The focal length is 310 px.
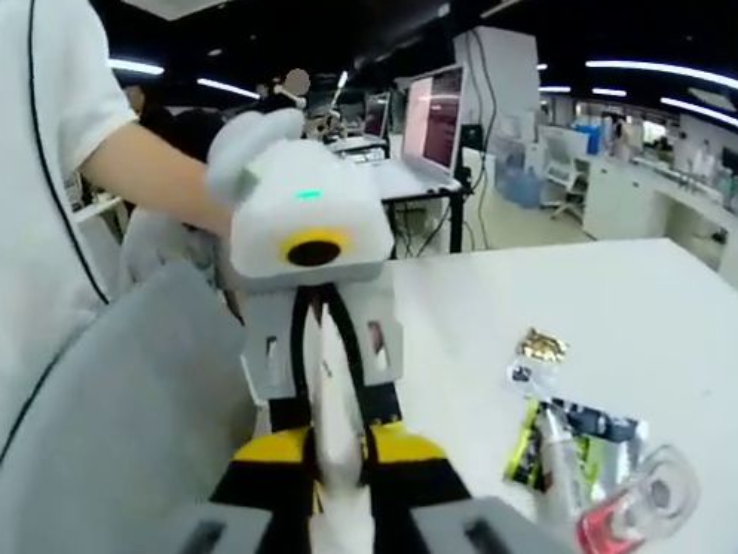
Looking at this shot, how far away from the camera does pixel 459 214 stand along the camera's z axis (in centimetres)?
75.3

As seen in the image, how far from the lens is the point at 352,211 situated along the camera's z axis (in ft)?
0.381

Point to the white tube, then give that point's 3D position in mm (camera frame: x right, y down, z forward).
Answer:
(345, 465), at (-7, 68, 97)

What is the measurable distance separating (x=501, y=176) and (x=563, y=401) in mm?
3560

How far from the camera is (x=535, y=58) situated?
10.535 ft

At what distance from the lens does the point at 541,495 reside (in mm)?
190

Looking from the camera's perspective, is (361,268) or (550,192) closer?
(361,268)

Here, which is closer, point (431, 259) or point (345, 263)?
point (345, 263)

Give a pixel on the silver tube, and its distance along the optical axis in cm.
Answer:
(557, 458), 19.4 cm

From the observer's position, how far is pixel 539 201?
2.990 m

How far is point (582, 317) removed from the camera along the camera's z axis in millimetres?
399

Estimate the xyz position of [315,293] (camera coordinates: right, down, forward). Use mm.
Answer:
(-29, 9, 169)

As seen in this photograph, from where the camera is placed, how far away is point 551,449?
0.206m

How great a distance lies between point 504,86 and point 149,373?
4.776 m

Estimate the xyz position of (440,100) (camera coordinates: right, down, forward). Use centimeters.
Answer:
(15.6, -37.3, 57.0)

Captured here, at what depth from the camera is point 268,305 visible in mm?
161

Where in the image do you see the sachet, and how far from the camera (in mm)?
(539,345), 361 mm

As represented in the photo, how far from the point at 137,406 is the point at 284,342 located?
0.559 feet

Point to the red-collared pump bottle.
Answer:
(633,508)

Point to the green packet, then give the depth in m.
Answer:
(527, 449), 0.234 m

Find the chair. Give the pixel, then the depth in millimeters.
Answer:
(123, 427), 170 millimeters

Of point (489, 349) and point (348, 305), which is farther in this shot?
point (489, 349)

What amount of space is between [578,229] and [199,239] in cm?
318.7
